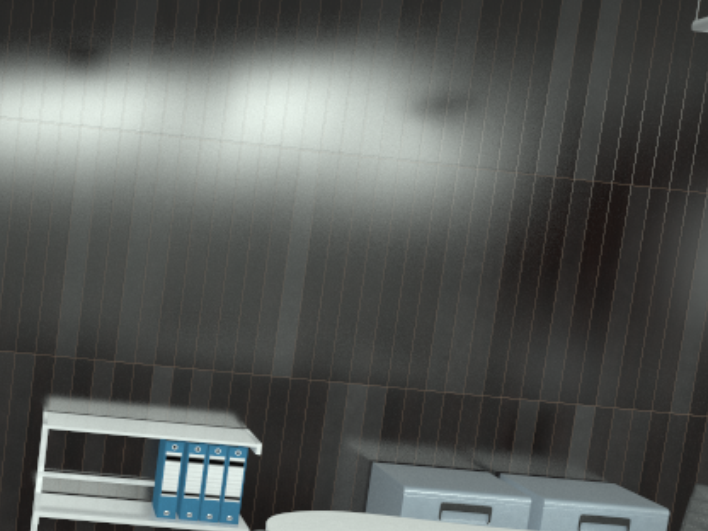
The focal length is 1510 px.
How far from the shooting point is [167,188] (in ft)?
18.9

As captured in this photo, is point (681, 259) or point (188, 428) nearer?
point (188, 428)

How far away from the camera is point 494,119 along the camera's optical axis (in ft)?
19.7

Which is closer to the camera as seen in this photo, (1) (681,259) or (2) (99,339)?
(2) (99,339)

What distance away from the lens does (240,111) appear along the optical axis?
581cm

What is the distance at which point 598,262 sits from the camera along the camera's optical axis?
6107 mm

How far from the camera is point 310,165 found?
587 cm

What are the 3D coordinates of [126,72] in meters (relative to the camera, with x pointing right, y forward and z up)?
(-0.86, 5.73, 0.73)

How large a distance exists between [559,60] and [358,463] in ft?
5.71

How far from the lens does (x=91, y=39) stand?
570 centimetres

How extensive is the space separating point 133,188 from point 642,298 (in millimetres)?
2051

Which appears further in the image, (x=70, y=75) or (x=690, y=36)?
(x=690, y=36)

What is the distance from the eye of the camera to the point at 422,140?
19.5 feet

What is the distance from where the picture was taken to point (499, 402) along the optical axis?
19.9 feet

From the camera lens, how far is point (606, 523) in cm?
556

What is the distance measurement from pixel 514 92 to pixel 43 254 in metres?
1.92

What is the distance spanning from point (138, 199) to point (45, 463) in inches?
42.6

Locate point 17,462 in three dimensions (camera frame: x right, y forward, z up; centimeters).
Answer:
(-129, 570, -76)

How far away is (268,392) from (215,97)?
115 centimetres

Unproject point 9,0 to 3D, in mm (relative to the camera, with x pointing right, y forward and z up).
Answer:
(-1290, 5641, 994)

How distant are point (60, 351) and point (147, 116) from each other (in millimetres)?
954
